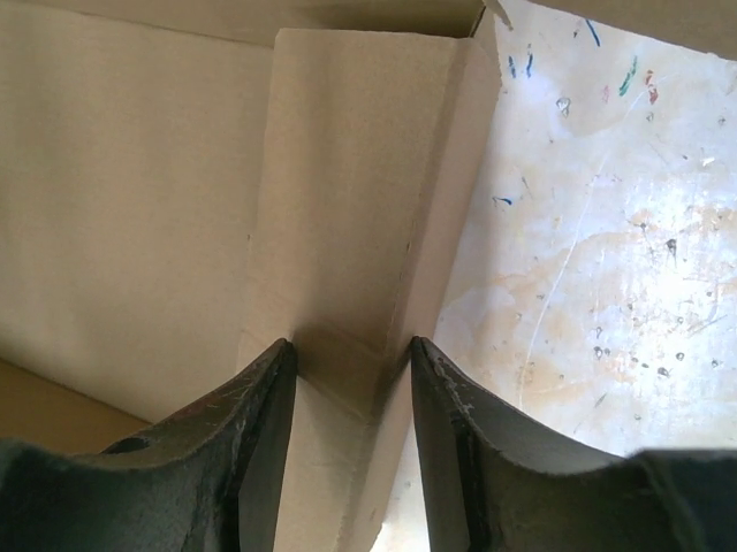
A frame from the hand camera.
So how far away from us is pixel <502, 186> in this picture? 17.0cm from the camera.
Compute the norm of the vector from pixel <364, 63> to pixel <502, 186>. roughly 6.9cm
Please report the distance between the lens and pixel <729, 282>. 15.5cm from the camera.
